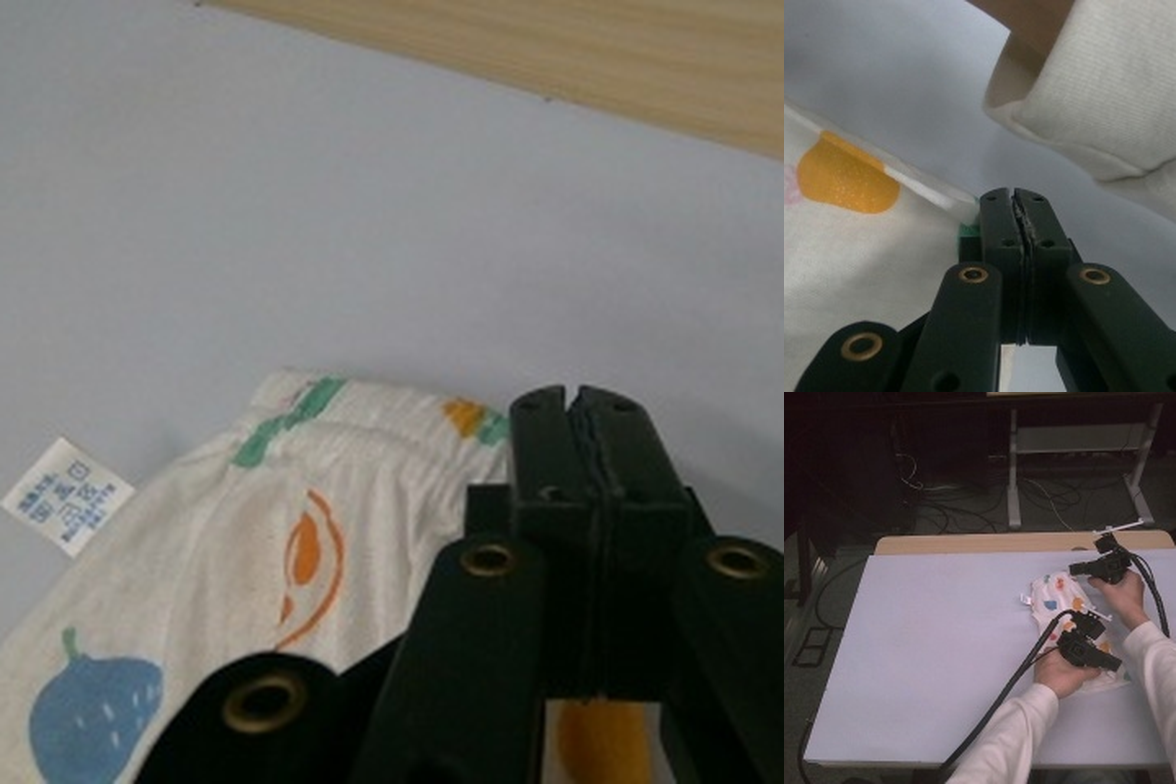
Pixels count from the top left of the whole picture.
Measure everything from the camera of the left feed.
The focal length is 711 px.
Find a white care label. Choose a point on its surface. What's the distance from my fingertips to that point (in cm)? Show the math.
Where the fingertips would meet: at (554, 446), depth ≈ 11.2 cm
White care label: at (66, 495), depth ≈ 19.2 cm
Ahead = object depth - fingertip depth = 19.2 - 11.2 = 8.0 cm
Right of the fingertips ≈ -12.6 cm
Down from the fingertips ≈ 1.9 cm
Straight-line distance = √(ahead² + right² + down²) = √(8.0² + (-12.6)² + 1.9²) = 15.0 cm
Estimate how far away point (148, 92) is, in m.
0.294
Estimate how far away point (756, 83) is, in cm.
23.4
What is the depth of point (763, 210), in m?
0.176
